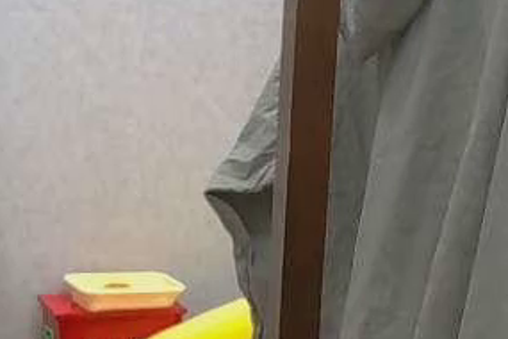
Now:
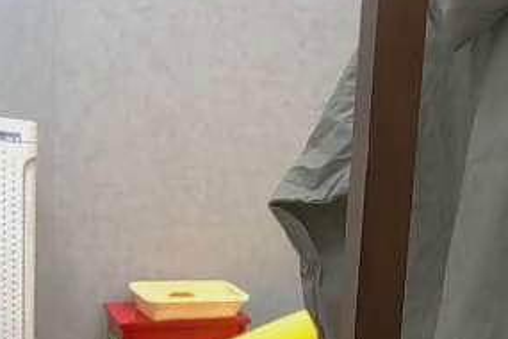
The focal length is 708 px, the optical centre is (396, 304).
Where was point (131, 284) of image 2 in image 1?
[66, 276]
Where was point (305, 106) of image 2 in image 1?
[238, 101]
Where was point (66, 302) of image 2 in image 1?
[0, 295]
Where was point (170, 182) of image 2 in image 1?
[104, 176]
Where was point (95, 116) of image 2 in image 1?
[26, 110]
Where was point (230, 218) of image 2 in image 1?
[165, 211]
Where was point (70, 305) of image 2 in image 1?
[3, 298]
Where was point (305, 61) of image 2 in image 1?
[238, 57]
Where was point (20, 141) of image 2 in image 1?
out of view
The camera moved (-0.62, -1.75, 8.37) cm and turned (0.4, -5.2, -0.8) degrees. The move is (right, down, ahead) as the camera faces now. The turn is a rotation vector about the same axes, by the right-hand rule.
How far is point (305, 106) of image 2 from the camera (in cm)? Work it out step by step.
Match in image 1: (238, 101)
Lens distortion: small
Corrected for the turn = (238, 101) rotated by (-0.4, 5.2, 0.8) degrees = (307, 108)
Shift in x = 307 - 305 = 2 px, too small to triangulate
Estimated depth ≈ 209.5 cm
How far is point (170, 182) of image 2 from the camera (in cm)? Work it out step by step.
Match in image 1: (104, 176)
Lens distortion: small
Corrected for the turn = (104, 176) rotated by (-0.4, 5.2, 0.8) degrees = (179, 182)
Shift in x = 179 - 170 = 9 px, too small to triangulate
Estimated depth ≈ 192.6 cm
